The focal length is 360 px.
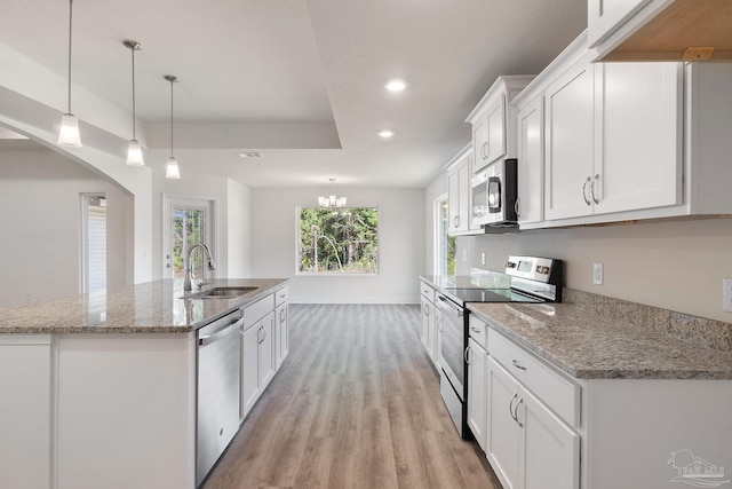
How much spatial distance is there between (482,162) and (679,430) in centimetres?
195

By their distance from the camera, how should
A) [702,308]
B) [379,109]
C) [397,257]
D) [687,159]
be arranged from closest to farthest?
[687,159]
[702,308]
[379,109]
[397,257]

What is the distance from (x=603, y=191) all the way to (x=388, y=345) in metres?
3.50

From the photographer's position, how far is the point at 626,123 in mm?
1319

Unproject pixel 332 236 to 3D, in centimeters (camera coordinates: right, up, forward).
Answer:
(-72, 17, 773)

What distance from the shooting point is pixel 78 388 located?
170 cm

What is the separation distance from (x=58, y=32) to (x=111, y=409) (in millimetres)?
2545

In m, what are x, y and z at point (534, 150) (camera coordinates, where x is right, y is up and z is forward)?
(0.94, 0.52, 2.02)

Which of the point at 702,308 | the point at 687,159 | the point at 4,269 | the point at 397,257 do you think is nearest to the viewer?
the point at 687,159

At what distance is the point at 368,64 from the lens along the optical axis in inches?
89.4

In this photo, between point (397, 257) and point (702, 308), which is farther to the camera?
point (397, 257)

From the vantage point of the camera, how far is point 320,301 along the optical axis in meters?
7.53

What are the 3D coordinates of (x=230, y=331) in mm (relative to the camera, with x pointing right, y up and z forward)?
(-796, -511, 2135)

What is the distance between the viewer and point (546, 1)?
1699mm

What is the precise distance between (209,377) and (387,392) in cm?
166

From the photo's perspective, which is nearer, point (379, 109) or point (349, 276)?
point (379, 109)

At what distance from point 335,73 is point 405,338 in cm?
351

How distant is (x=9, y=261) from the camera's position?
5.38 m

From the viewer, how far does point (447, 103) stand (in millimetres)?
2920

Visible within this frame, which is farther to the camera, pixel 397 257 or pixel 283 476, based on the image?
pixel 397 257

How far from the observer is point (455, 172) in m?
3.69

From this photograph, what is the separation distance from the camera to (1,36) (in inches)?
101

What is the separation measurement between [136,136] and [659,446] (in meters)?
5.11
